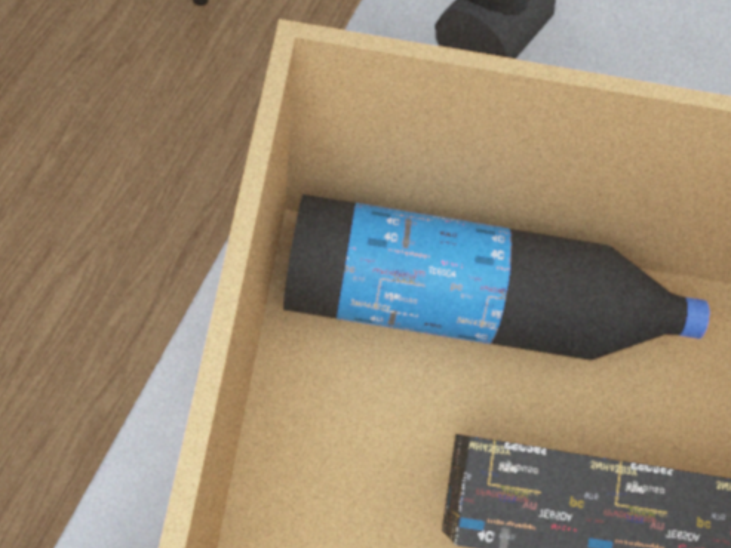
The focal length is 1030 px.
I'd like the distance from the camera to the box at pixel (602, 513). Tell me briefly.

Approximately 66.3 centimeters.

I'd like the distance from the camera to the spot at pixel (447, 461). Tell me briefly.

Approximately 75.1 centimeters.

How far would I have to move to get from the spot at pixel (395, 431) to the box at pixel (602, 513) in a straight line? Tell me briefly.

16.5 centimeters

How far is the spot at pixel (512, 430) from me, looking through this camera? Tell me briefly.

76.6 centimeters from the camera.

